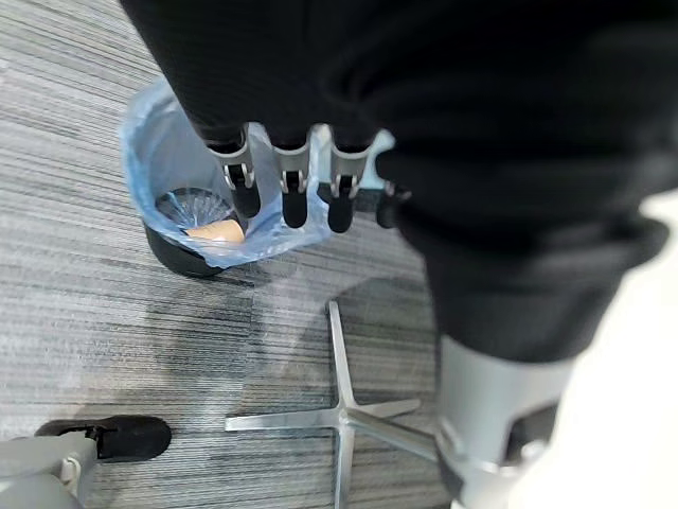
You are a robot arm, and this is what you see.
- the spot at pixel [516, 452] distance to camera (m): 0.07
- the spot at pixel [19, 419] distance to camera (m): 0.46
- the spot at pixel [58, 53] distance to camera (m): 0.53
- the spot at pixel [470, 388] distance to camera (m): 0.07
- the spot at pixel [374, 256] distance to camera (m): 0.74
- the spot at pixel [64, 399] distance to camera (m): 0.48
